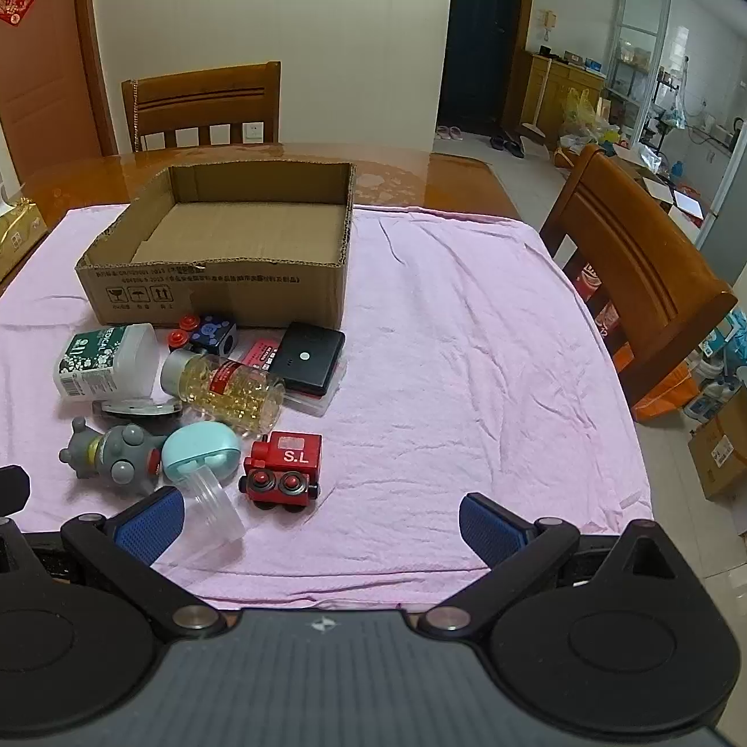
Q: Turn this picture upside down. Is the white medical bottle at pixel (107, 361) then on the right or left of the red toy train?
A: right
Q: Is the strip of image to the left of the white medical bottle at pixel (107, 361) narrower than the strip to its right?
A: yes
